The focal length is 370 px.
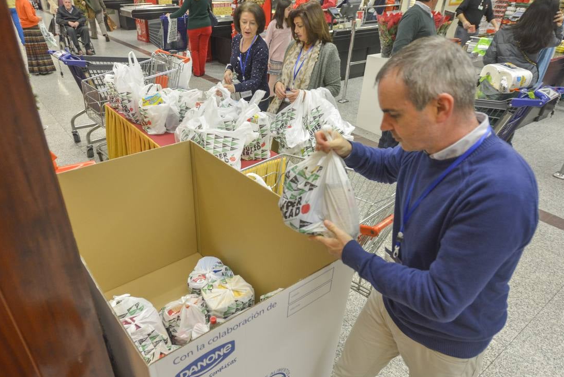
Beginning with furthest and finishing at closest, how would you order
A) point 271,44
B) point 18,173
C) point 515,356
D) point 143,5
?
point 143,5
point 271,44
point 515,356
point 18,173

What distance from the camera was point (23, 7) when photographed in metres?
5.92

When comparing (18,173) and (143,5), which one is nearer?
(18,173)

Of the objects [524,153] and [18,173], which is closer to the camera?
[18,173]

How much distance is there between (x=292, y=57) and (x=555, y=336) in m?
2.68

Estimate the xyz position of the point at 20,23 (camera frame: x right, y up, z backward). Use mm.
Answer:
(-4165, 2637, -6107)

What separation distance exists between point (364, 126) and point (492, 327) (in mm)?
4106

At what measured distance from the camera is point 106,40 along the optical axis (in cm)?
966

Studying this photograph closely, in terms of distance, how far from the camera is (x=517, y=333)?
2.25 m

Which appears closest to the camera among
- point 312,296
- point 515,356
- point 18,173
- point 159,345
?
point 18,173

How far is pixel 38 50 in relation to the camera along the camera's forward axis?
6461 mm

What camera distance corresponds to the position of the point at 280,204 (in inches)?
52.5

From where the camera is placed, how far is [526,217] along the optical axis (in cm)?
85

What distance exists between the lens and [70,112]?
5.04m

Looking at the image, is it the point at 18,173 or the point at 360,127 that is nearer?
the point at 18,173

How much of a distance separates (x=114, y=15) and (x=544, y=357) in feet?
44.4

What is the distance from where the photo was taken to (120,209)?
1846 mm

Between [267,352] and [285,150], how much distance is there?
1397 millimetres

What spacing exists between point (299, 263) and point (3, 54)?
1.21 metres

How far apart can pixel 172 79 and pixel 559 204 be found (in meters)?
3.95

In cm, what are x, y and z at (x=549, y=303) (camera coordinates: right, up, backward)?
(181, -78, -245)

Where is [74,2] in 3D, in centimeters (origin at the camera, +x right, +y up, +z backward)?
(-469, 421, -859)

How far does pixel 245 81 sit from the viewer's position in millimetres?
3161
